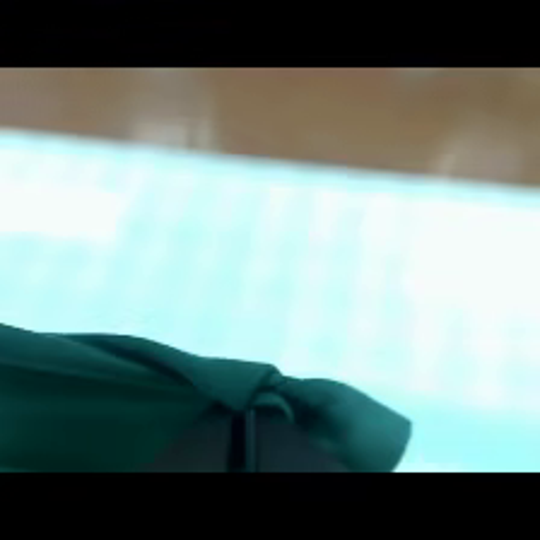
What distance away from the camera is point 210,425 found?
161mm

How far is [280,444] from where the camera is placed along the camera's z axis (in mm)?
147

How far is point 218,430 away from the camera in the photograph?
0.158 m
